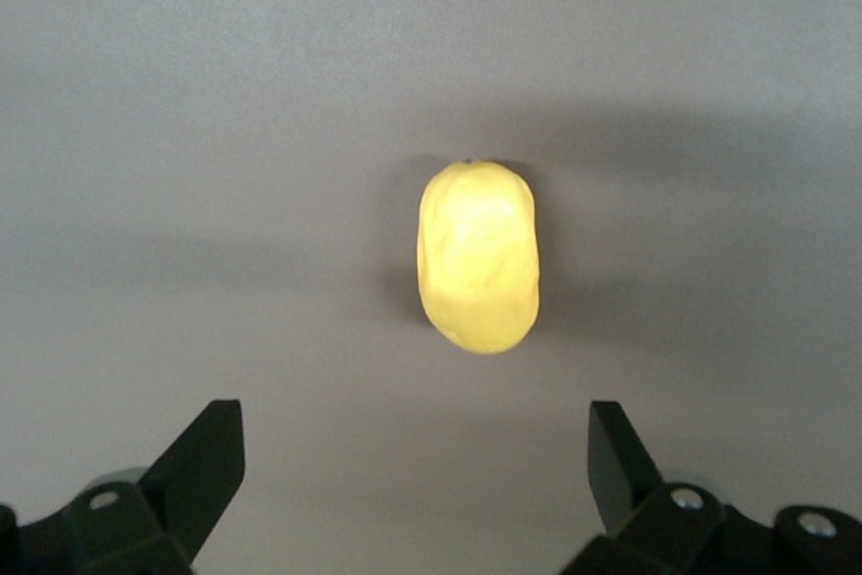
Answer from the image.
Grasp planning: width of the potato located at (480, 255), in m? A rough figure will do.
0.05 m
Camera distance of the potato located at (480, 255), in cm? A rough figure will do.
21 cm
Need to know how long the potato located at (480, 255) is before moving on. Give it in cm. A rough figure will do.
8 cm
